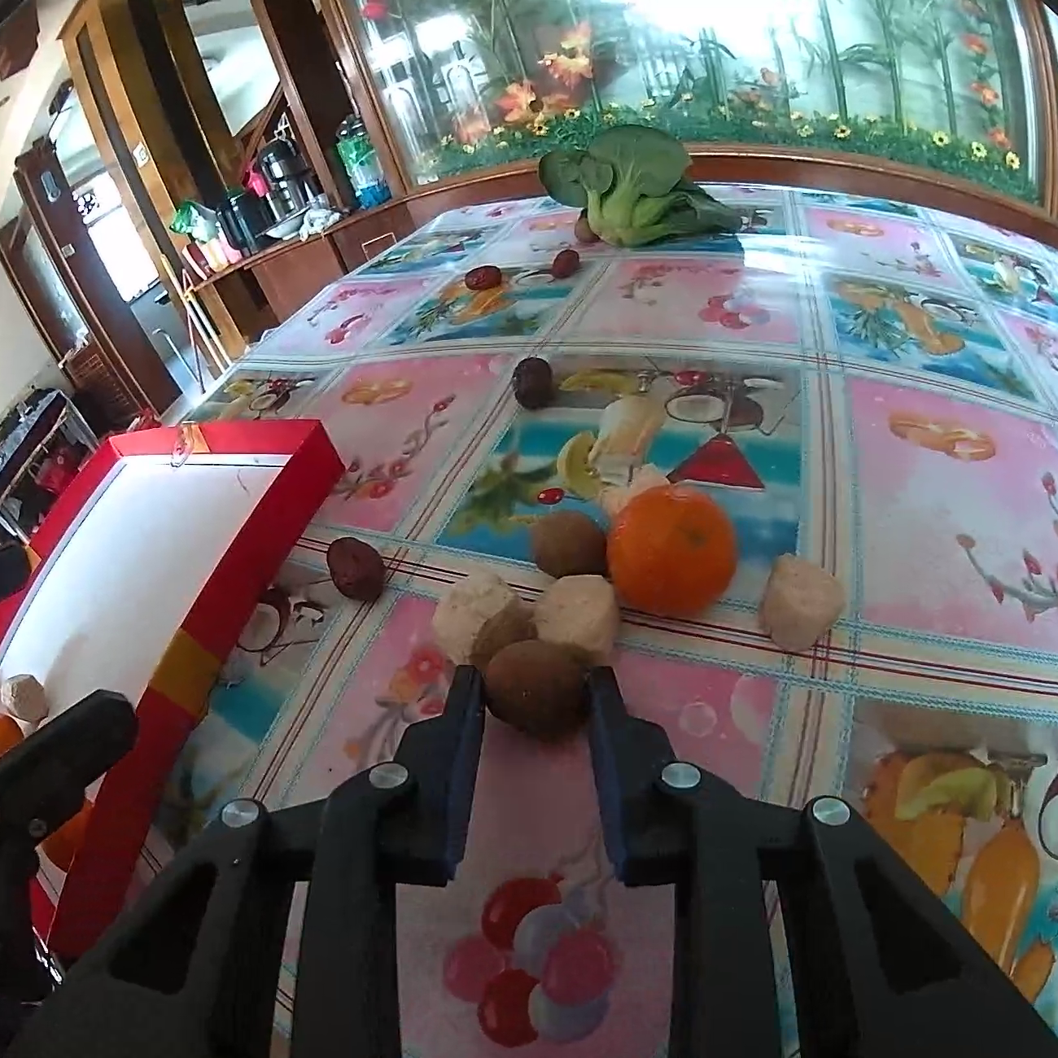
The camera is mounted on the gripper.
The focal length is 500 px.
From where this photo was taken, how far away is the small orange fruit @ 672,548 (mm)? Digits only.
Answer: 123
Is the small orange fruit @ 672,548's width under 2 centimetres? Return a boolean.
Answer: false
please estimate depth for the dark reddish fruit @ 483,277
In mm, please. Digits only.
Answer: 328
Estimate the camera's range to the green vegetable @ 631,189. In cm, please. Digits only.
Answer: 30.1
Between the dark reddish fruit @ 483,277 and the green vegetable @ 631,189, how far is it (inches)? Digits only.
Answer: 5.3
